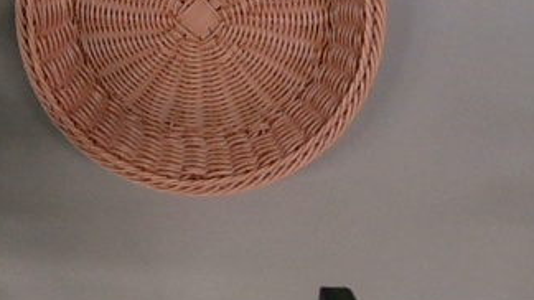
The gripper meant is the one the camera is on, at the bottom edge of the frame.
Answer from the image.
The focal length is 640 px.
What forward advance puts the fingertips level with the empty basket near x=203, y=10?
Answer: 0.394 m.
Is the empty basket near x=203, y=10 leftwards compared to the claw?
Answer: No.
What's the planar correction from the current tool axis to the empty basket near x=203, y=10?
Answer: Right 0.031 m / up 0.057 m.
